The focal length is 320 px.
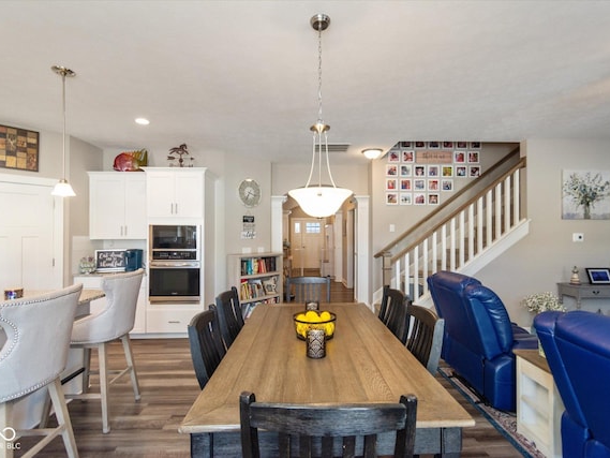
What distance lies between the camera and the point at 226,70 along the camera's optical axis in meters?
2.42

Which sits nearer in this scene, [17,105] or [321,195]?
[321,195]

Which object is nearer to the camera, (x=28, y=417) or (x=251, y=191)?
(x=28, y=417)

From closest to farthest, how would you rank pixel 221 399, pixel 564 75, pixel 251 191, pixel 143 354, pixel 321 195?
pixel 221 399
pixel 321 195
pixel 564 75
pixel 143 354
pixel 251 191

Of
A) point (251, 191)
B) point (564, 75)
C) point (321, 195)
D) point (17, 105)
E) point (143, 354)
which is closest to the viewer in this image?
point (321, 195)

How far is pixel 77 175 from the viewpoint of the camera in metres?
4.18

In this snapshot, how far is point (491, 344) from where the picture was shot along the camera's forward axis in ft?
7.66

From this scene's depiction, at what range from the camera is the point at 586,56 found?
2.21 m

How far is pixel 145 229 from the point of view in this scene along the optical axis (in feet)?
14.2

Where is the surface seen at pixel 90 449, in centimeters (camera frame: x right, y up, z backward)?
(-136, -140, -206)

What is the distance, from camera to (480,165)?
5.09 m

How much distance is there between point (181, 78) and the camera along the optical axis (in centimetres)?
256

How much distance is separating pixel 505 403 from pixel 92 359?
4.02 metres

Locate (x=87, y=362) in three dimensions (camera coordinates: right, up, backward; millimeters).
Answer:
(-1731, -1059, -2585)

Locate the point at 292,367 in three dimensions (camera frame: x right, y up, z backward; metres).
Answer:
(-0.06, -0.63, -1.45)

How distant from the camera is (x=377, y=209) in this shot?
512 cm

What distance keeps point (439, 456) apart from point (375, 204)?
4.24 meters

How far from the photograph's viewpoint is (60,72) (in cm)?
246

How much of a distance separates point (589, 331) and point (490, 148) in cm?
463

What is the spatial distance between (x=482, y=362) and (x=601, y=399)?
1.25 metres

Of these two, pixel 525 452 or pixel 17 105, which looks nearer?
pixel 525 452

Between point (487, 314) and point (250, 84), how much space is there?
2568 millimetres

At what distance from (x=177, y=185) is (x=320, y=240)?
7253 mm
